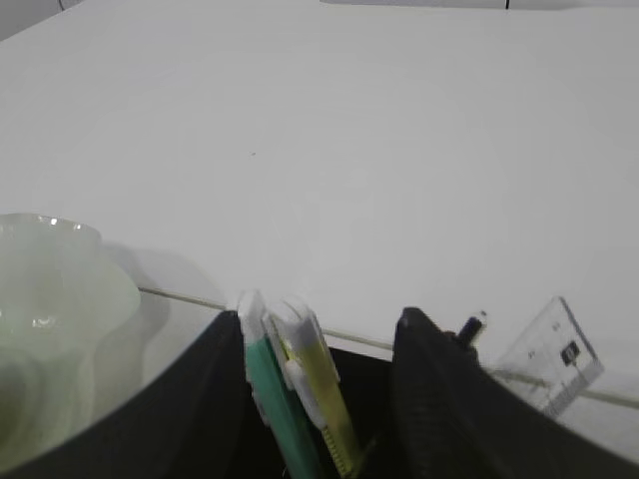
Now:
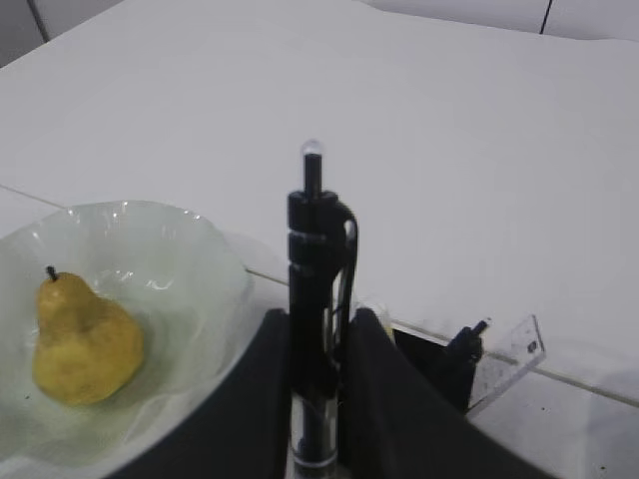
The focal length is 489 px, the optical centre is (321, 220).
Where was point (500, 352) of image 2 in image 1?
[511, 369]
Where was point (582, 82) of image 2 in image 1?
[559, 50]
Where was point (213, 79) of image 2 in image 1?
[139, 83]
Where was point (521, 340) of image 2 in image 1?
[547, 344]
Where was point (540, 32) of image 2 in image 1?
[506, 7]
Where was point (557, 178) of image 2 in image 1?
[548, 149]
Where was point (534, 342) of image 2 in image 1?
[573, 345]
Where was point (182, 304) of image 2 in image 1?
[66, 348]
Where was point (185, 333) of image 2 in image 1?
[67, 388]
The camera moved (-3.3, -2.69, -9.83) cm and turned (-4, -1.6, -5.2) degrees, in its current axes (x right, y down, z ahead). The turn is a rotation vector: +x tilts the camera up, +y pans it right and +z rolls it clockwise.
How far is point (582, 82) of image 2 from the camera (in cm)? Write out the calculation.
Same point in image 1: (559, 50)
Lens distortion: small
Corrected for the turn = (559, 50) rotated by (4, 1.6, 5.2) degrees = (599, 32)
Shift in y = 32 - 82 = -50 px
Pixels from centre = 32 - 220 = -188 px
Depth = (focal length · move down - pixels from centre · move ahead) / shift = (489 · (-2.69) - (-188) · (-9.83)) / (-50) = (-1315.41 - 1848.04) / (-50) = -3163.45 / (-50) = 63.3 cm
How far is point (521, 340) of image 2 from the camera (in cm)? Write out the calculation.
Same point in image 1: (547, 344)
Lens distortion: small
Corrected for the turn = (547, 344) rotated by (4, 1.6, 5.2) degrees = (549, 330)
Shift in x = 549 - 521 = 28 px
Pixels from centre = 549 - 321 = 228 px
Depth = (focal length · move right - pixels from centre · move ahead) / shift = (489 · (-3.3) - 228 · (-9.83)) / 28 = (-1613.7 - (-2241.24)) / 28 = 627.54 / 28 = 22.4 cm
